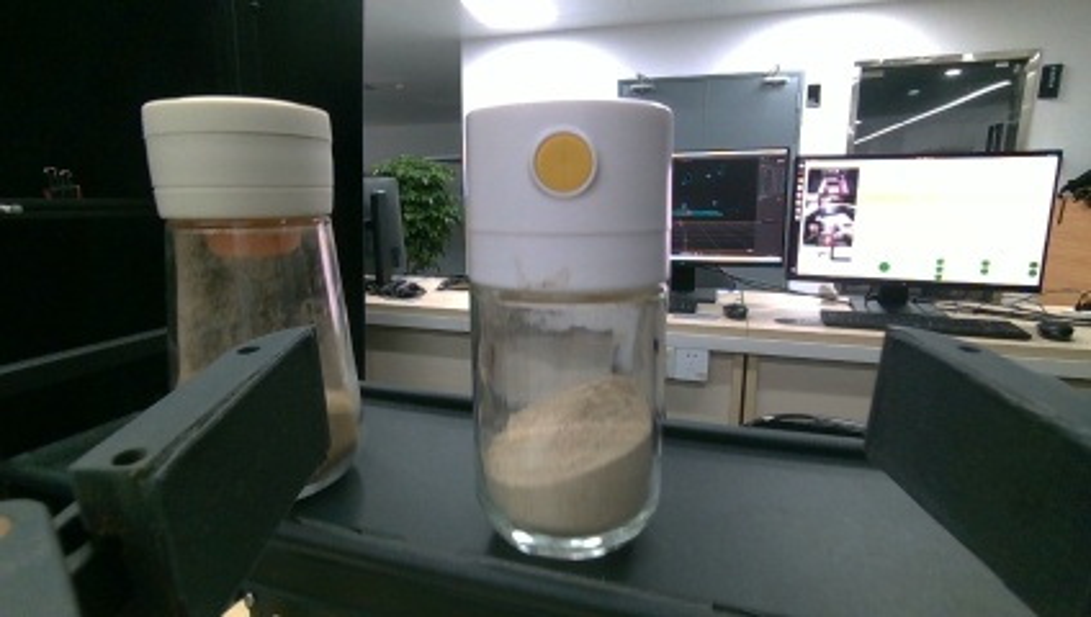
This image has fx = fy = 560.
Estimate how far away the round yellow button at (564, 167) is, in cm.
14.5
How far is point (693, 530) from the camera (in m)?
0.185
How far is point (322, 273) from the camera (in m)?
0.212
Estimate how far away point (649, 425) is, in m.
0.170
